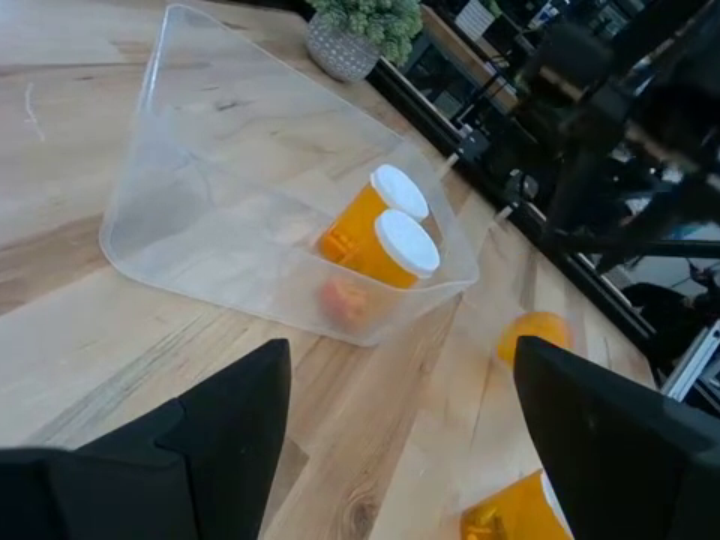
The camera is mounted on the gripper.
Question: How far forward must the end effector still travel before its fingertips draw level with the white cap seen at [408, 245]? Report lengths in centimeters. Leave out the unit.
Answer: 17

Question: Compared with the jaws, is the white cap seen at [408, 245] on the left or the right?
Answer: right

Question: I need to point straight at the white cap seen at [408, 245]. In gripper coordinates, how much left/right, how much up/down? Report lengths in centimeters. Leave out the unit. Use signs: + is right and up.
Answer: 1, -2

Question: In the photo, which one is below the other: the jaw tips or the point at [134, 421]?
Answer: the point at [134, 421]

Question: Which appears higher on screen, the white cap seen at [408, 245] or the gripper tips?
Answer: the white cap seen at [408, 245]

